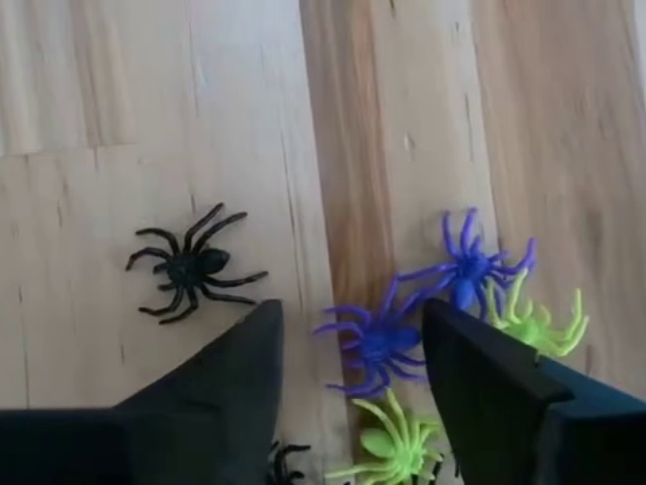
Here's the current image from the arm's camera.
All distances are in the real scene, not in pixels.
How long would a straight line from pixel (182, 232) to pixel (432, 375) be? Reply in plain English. roughly 6.9 cm
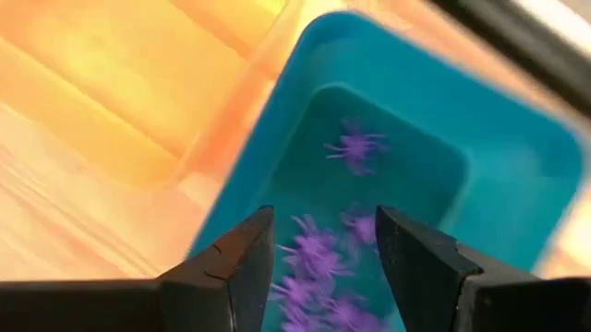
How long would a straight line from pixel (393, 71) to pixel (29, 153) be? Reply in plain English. roughly 21.9 cm
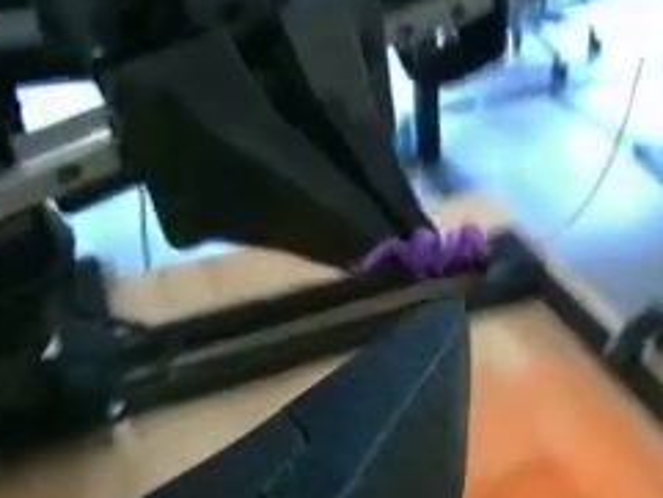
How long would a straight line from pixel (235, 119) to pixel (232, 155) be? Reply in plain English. roughly 0.9 cm
